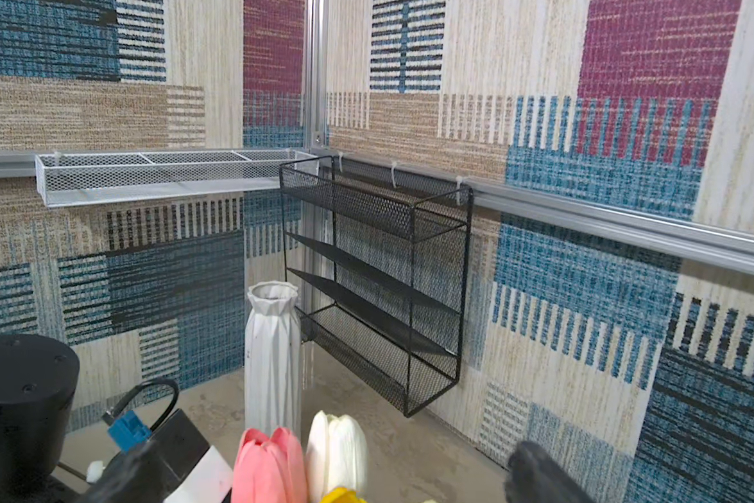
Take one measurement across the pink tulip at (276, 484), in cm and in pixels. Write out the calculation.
Actual size: about 3.3 cm
Edge pixels: (233, 484), (306, 484)
Size in the image = 306 - 233 = 73 px
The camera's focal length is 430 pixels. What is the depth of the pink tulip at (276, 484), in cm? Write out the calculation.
Distance = focal length * actual size / size in the image = 430 * 3.3 / 73 = 19.4 cm
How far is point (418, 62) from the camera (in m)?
0.69
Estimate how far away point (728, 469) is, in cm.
46.0
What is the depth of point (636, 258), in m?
0.50
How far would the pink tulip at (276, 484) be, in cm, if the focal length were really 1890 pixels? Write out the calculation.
Distance = focal length * actual size / size in the image = 1890 * 3.3 / 73 = 85.4 cm
